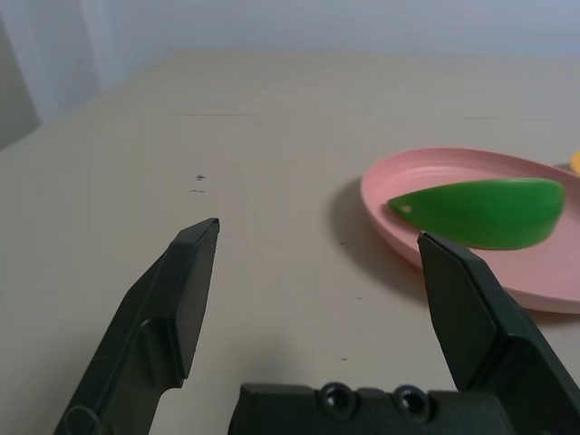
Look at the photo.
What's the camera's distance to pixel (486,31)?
Roughly 0.758 metres.

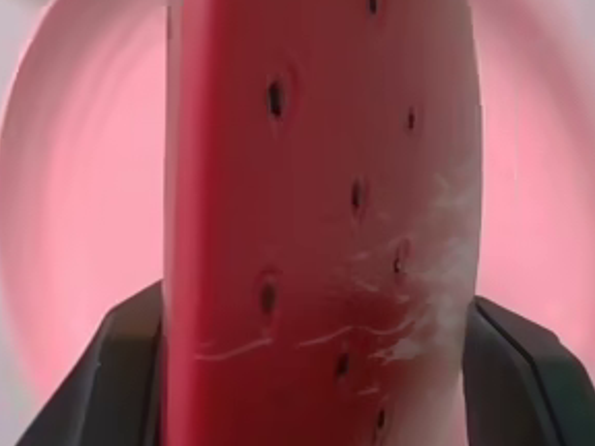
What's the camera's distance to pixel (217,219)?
Roughly 0.075 metres.

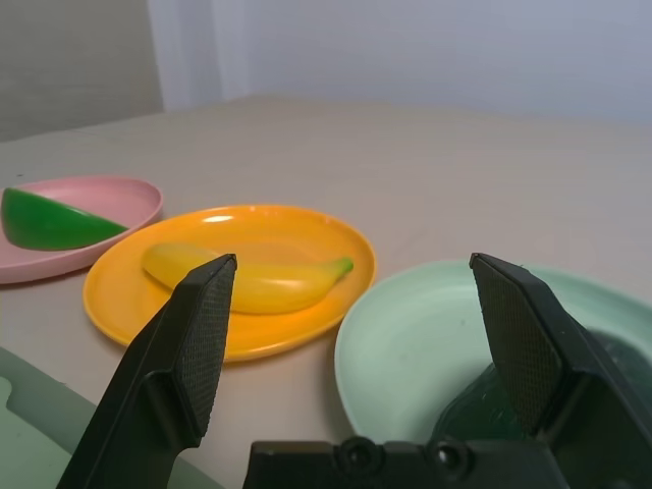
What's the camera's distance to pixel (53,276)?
Roughly 0.291 metres.

